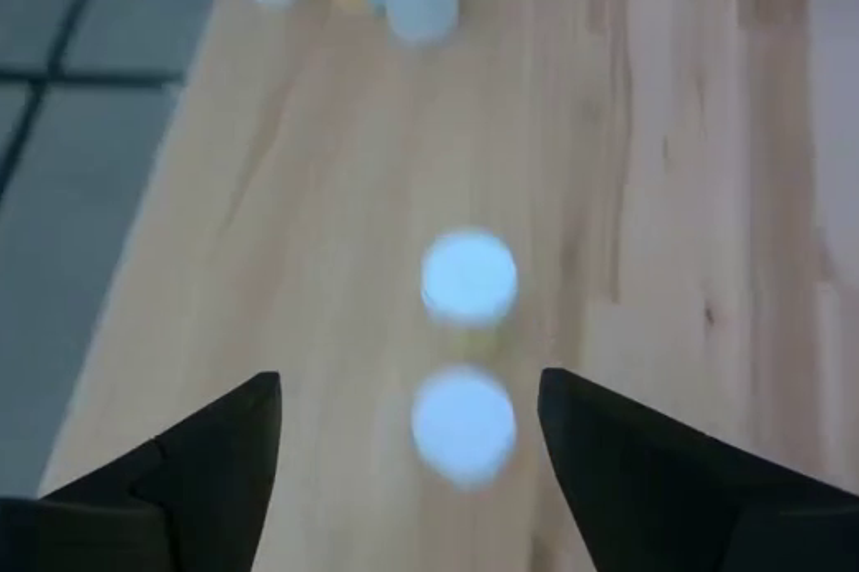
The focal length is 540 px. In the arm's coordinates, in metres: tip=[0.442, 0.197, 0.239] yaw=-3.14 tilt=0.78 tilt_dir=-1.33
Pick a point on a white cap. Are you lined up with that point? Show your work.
White cap: at (462, 406)
Where the gripper would land if it went straight down: (426, 421)
Gap right in the image ~ 0.010 m
Gap up in the image ~ 0.004 m
Image right, in the arm's axes = (cos(yaw), sin(yaw)) = (cos(-3.14), sin(-3.14)) = (-1.000, -0.002)
Image up, in the arm's axes = (-sin(yaw), cos(yaw)) = (0.002, -1.000)
Move = gap right * image right + gap up * image up = 0.010 * (-1.000, -0.002) + 0.004 * (0.002, -1.000) = (-0.010, -0.004) m
Goal = tip + move = (0.442, 0.197) + (-0.010, -0.004) = (0.432, 0.193) m
Distance to move = sqrt((-0.010)**2 + (-0.004)**2) = 0.011 m
Lined up (within 0.02 m)? 0.011 < 0.02, so yes
